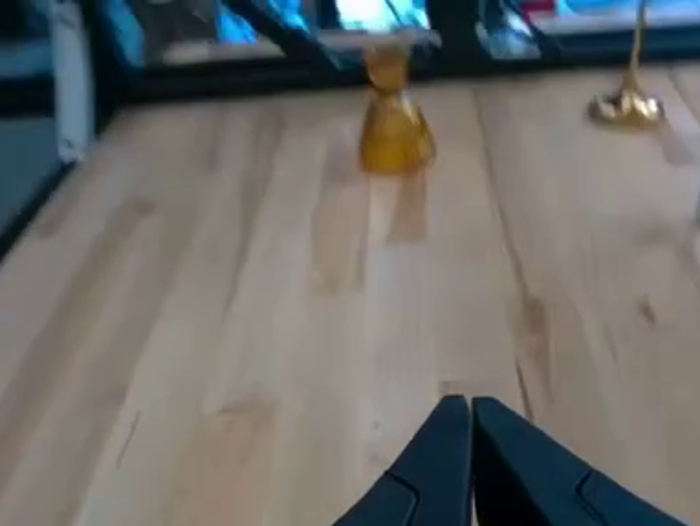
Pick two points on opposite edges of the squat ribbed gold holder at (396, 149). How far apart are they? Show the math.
Actual size ≈ 9.8 cm
Opposite edges: (397, 44), (397, 173)
Size in pixels = 173 - 44 = 129 px
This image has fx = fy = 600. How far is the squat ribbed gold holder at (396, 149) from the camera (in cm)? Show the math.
Depth = focal length × actual size / size in pixels = 600 × 9.8 / 129 = 45.6 cm
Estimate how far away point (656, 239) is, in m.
0.408
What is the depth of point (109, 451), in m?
0.312
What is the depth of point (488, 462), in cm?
8.7
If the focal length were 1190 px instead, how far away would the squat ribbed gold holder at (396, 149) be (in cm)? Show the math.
Depth = focal length × actual size / size in pixels = 1190 × 9.8 / 129 = 90.4 cm
